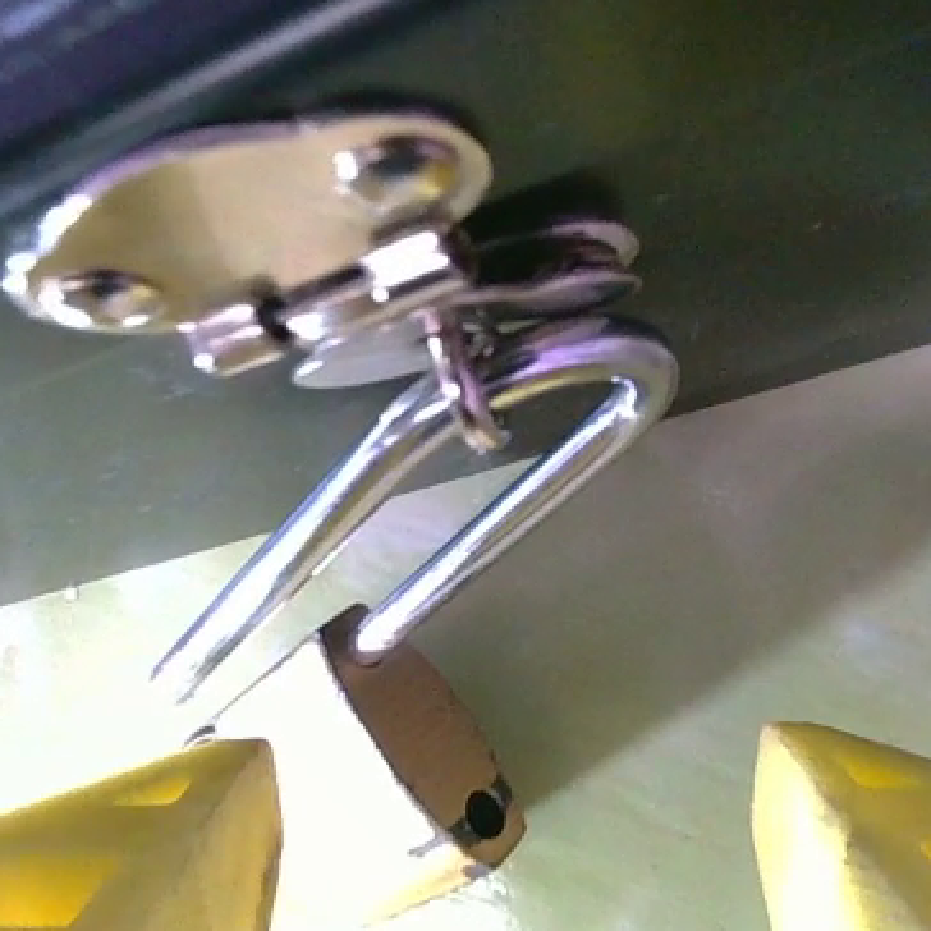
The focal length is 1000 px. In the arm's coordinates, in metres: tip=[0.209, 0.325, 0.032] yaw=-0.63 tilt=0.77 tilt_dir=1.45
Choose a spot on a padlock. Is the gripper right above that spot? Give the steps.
Padlock: at (415, 750)
Where the gripper would land: (597, 751)
Offset right in the picture ≈ -0.013 m
Offset up in the picture ≈ 0.001 m
Picture right, in the arm's axes = (cos(yaw), sin(yaw)) = (cos(-0.63), sin(-0.63)) = (0.808, -0.589)
Picture up, in the arm's axes = (-sin(yaw), cos(yaw)) = (0.589, 0.808)
Move = offset right × picture right + offset up × picture up = -0.013 × (0.808, -0.589) + 0.001 × (0.589, 0.808) = (-0.010, 0.008) m
New position = tip + move = (0.209, 0.325) + (-0.010, 0.008) = (0.199, 0.333) m
Distance to move = √((-0.010)² + 0.008²) = 0.013 m
Lined up (within 0.02 m)? 0.013 < 0.02, so yes
